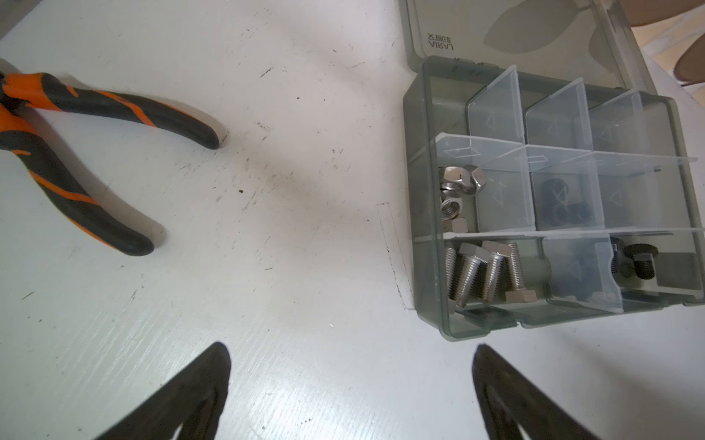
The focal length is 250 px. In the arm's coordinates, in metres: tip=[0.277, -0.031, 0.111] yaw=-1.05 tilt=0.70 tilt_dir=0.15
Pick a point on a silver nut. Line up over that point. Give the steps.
Silver nut: at (451, 202)
Where the gripper would land: (314, 312)
Error right in the picture ≈ 0.112 m
Error up in the picture ≈ 0.083 m
Picture right, in the arm's axes = (cos(yaw), sin(yaw)) = (cos(-1.05), sin(-1.05)) = (0.498, -0.867)
Picture up, in the arm's axes = (-sin(yaw), cos(yaw)) = (0.867, 0.498)
Move = error right × picture right + error up × picture up = 0.112 × (0.498, -0.867) + 0.083 × (0.867, 0.498) = (0.128, -0.056) m
Target = tip + move = (0.277, -0.031) + (0.128, -0.056) = (0.405, -0.087) m
Length of the move = √(0.128² + (-0.056)²) = 0.140 m
Lined up to begin with (within 0.02 m)? 0.140 ≥ 0.02, so no
